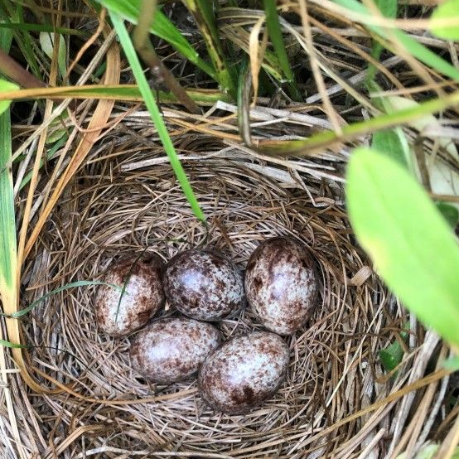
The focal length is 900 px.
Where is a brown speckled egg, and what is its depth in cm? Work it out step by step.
Position in the image: (281, 285)
Edges: (277, 238), (286, 335)
Size in pixels = √((286 - 277)² + (335 - 238)²) = 97 px
Actual size ≈ 2.1 cm
Distance = focal length · actual size / size in pixels = 900 · 2.1 / 97 = 19.5 cm
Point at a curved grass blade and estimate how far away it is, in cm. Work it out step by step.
Position in the image: (155, 113)
Edges: (112, 12), (201, 220)
Size in pixels = √((201 - 112)² + (220 - 12)²) = 226 px
Actual size ≈ 4.0 cm
Distance = focal length · actual size / size in pixels = 900 · 4.0 / 226 = 15.9 cm
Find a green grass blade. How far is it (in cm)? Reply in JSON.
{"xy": [2, 196], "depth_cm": 18.3}
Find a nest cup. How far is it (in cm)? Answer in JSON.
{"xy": [174, 417], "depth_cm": 20.7}
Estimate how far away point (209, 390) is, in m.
0.199
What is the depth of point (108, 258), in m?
0.214
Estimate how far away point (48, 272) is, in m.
0.199
